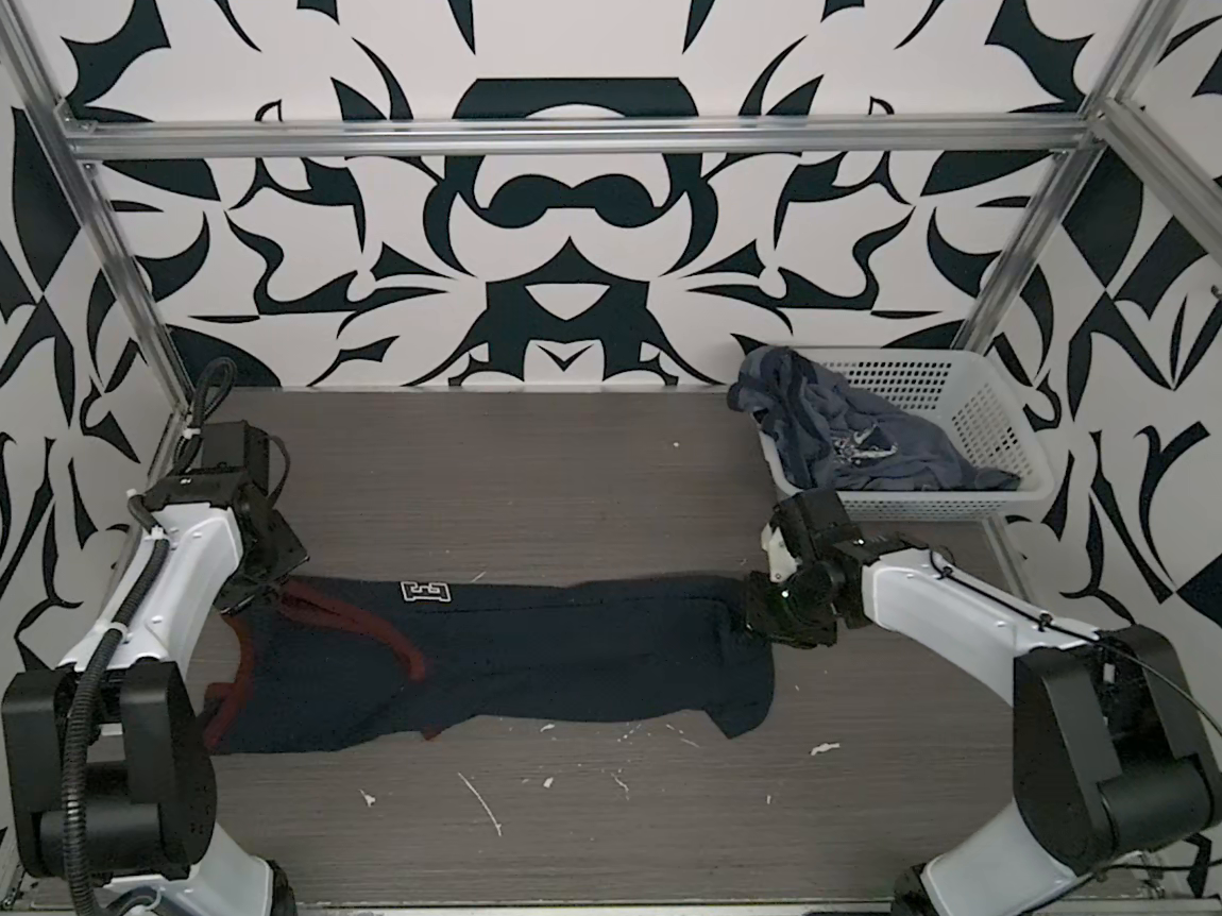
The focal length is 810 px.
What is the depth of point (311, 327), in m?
1.19
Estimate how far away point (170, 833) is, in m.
0.46
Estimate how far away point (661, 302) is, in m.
1.17
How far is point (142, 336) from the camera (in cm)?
117.3
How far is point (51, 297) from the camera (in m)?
0.94
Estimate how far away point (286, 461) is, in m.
0.77
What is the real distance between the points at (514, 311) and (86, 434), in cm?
59.3
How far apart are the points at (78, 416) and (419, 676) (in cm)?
54.8
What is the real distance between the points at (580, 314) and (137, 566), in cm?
77.2
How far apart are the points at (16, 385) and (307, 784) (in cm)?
54.1
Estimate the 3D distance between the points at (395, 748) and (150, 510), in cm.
41.2
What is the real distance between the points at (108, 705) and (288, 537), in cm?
35.0
